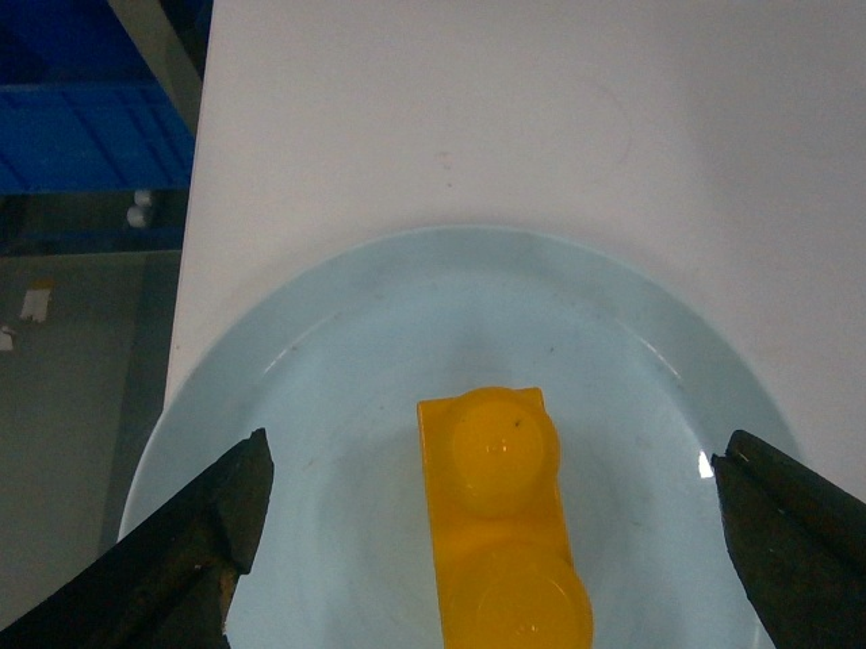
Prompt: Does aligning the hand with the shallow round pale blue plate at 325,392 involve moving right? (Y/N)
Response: N

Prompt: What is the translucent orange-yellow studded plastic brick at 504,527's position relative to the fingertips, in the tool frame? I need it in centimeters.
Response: 0.4 cm to the right / 1.8 cm down / 0.0 cm forward

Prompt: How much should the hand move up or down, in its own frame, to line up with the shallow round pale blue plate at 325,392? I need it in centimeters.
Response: 2.8 cm down

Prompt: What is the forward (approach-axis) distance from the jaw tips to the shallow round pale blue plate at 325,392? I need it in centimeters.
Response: about 6.1 cm

